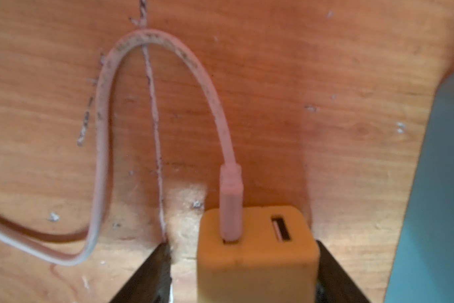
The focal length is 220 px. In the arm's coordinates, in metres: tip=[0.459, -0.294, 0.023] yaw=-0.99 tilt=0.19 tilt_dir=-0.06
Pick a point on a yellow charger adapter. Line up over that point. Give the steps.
Yellow charger adapter: pixel (258, 272)
Going straight down, the gripper lands at: (236, 252)
Offset right in the picture ≈ 0.004 m
Offset up in the picture ≈ 0.017 m, after correcting for the viewing angle (in raw pixels, the point is below the landing spot)
Picture right, in the arm's axes = (cos(yaw), sin(yaw)) = (cos(-0.99), sin(-0.99)) = (0.549, -0.836)
Picture up, in the arm's axes = (-sin(yaw), cos(yaw)) = (0.836, 0.549)
Move = offset right × picture right + offset up × picture up = 0.004 × (0.549, -0.836) + 0.017 × (0.836, 0.549) = (0.016, 0.006) m
Goal = tip + move = (0.459, -0.294) + (0.016, 0.006) = (0.475, -0.288) m
Length of the move = √(0.016² + 0.006²) = 0.017 m
Already lined up (within 0.02 m)? 0.017 < 0.02, so yes
